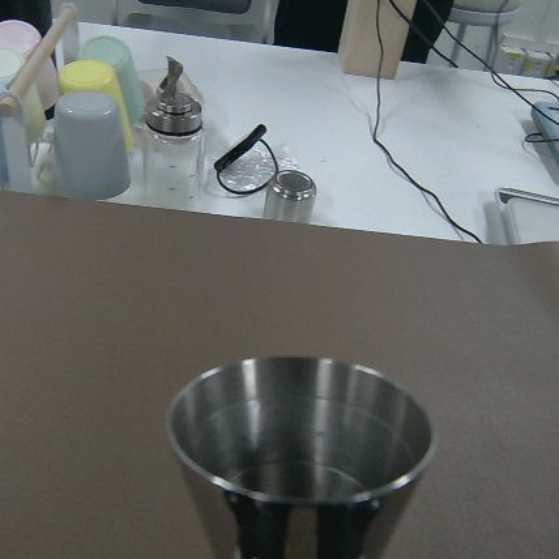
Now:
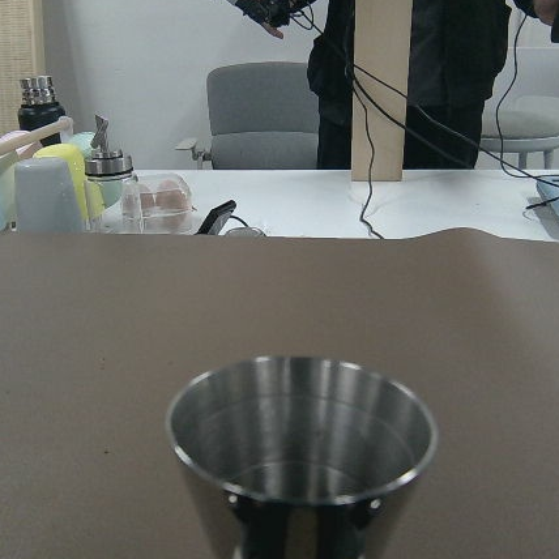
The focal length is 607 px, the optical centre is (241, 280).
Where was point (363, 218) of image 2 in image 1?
[377, 139]
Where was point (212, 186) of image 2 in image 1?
[198, 67]
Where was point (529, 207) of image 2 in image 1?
[527, 137]
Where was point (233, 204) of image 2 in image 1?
[262, 129]
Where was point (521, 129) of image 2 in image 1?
[479, 1]
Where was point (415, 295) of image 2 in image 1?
[549, 343]
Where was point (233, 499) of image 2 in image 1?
moved
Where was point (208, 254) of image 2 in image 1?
[319, 260]
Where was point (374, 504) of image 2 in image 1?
on the gripper
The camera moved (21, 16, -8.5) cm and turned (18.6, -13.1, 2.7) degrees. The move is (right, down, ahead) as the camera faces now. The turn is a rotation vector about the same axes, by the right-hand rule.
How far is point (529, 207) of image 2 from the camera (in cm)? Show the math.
In image 1: (527, 137)
Lens distortion: small
With the camera's turn undone = (527, 137) rotated by (-18.6, 13.1, -2.7) degrees = (706, 313)
Disparity in x = 706 - 529 = 177 px
Pixels from centre = 706 - 241 = 465 px
Depth = (focal length * move right - pixels from centre * move ahead) / disparity = (607 * 21 - 465 * (-8.5)) / 177 = (12747 - (-3952.5)) / 177 = 16699.5 / 177 = 94.3 cm
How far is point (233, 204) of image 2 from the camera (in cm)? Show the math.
In image 1: (262, 129)
Lens distortion: small
With the camera's turn undone = (262, 129) rotated by (-18.6, 13.1, -2.7) degrees = (401, 324)
Disparity in x = 401 - 233 = 168 px
Pixels from centre = 401 - 241 = 160 px
Depth = (focal length * move right - pixels from centre * move ahead) / disparity = (607 * 21 - 160 * (-8.5)) / 168 = (12747 - (-1360)) / 168 = 14107 / 168 = 84.0 cm
